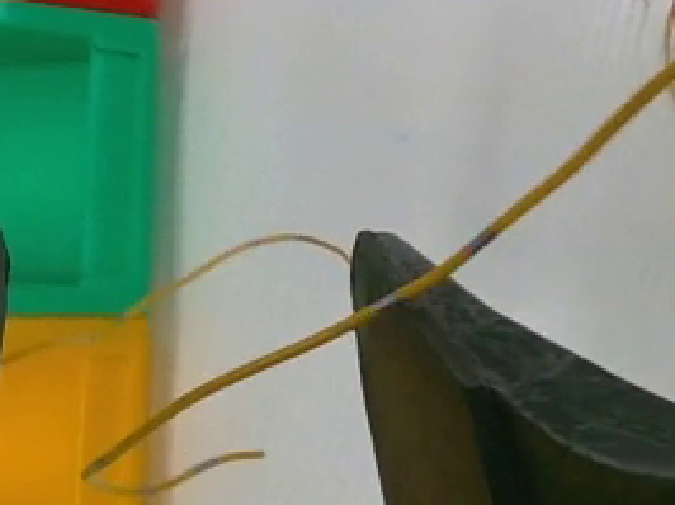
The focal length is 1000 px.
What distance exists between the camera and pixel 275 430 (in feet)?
1.348

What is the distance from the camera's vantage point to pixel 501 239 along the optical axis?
38.2 centimetres

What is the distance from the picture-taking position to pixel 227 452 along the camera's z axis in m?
0.418

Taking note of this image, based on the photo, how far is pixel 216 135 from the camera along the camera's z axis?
1.373 ft

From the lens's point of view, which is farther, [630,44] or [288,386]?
[288,386]

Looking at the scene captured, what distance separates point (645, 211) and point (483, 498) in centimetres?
30.3

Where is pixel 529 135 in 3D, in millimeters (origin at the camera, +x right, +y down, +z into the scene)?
(70, -44, 378)

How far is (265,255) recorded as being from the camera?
0.412 metres

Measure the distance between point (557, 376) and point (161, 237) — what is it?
1.144ft

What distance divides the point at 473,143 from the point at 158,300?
0.149 metres

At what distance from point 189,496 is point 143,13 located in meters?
0.201

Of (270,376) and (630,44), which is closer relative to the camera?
(630,44)

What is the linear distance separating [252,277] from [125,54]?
10.6 cm

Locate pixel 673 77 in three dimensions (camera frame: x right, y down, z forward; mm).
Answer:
(116, -62, 357)

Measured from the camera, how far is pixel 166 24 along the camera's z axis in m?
0.426

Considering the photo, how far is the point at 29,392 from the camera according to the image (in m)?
0.442

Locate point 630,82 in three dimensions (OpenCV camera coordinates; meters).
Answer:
(0.104, -0.062, 0.367)

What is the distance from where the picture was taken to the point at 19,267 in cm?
44.3

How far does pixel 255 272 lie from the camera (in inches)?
16.27

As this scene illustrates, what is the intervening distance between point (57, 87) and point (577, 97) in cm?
22.6
